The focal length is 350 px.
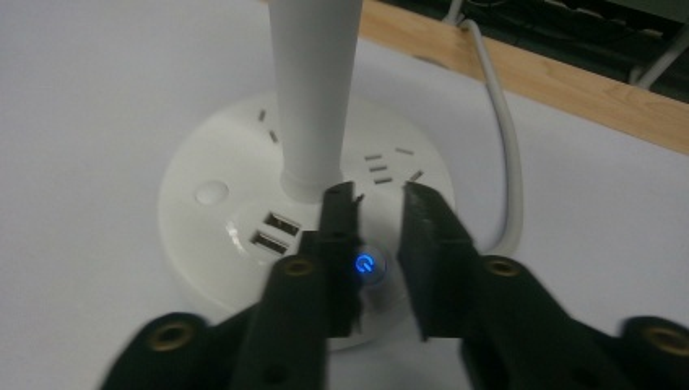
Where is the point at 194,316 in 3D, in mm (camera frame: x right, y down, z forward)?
(-27, 22, 63)

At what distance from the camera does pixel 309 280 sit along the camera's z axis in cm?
6.8

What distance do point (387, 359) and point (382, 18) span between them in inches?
11.34

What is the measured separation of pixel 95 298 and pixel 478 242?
0.163m

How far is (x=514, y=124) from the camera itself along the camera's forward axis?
21.7cm

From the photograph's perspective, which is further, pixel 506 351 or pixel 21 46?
pixel 21 46

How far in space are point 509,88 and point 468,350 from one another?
0.259 m

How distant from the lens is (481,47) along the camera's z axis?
25.6 cm

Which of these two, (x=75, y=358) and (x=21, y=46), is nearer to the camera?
(x=75, y=358)

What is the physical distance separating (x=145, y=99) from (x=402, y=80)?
0.516 feet

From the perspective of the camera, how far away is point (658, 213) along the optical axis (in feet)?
0.606

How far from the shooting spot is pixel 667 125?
260 mm

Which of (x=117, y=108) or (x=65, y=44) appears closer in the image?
(x=117, y=108)

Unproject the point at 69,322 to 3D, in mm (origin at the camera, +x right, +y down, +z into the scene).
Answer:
(-102, 47, 130)

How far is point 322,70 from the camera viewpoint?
3.61 inches

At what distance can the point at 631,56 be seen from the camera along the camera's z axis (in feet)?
4.369

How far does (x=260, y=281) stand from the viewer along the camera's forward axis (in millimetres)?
115
